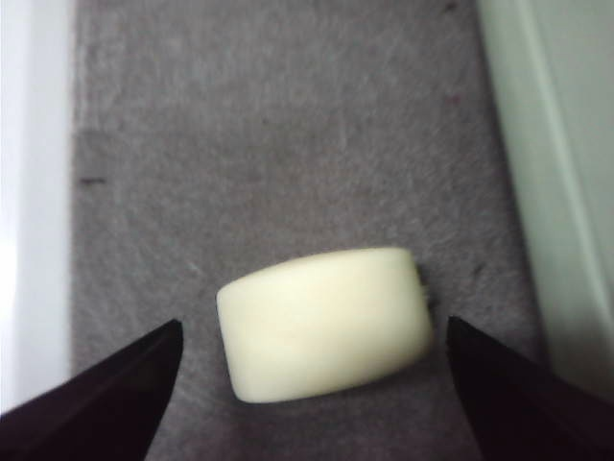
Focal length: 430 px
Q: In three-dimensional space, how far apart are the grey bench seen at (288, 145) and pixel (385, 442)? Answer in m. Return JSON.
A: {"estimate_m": 0.109}
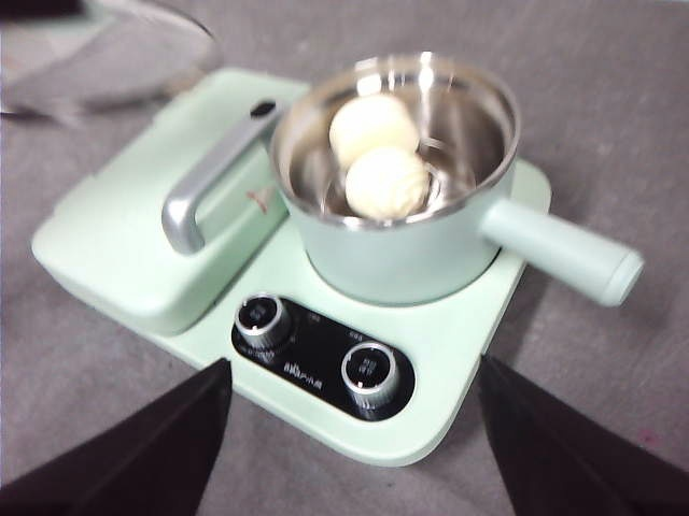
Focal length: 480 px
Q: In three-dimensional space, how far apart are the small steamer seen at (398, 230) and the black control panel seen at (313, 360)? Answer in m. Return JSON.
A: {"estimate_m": 0.107}
